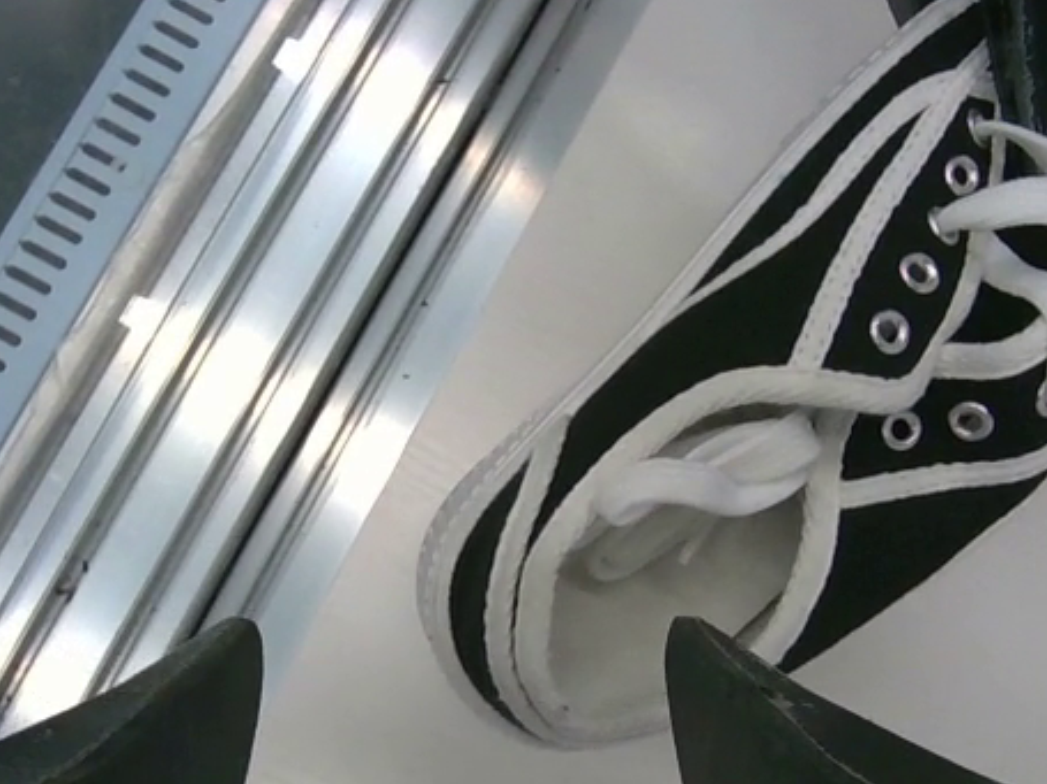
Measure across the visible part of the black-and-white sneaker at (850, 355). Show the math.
Actual size ≈ 8.4 cm
Edges: (719, 229), (1009, 509)
Apparent size = sqrt((1009 - 719)^2 + (509 - 229)^2) = 403 px
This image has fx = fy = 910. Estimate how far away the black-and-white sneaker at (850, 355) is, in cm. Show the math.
Distance = focal length * actual size / apparent size = 910 * 8.4 / 403 = 19.0 cm
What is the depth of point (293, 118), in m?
0.346
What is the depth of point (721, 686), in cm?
12.2
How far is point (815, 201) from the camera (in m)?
0.181
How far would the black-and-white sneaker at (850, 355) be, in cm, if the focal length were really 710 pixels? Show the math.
Distance = focal length * actual size / apparent size = 710 * 8.4 / 403 = 14.8 cm
